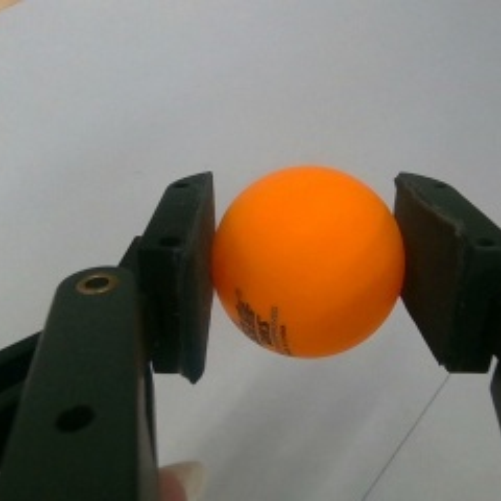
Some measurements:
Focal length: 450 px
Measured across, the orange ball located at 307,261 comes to 0.04 m.
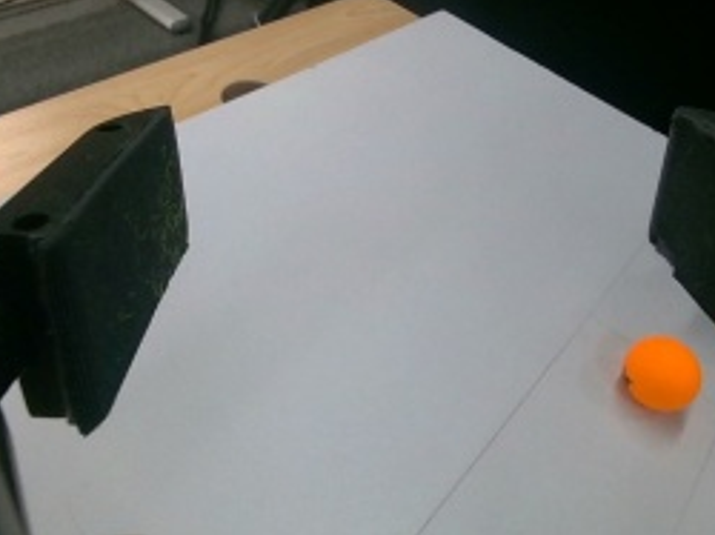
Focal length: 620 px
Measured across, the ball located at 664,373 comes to 0.04 m.
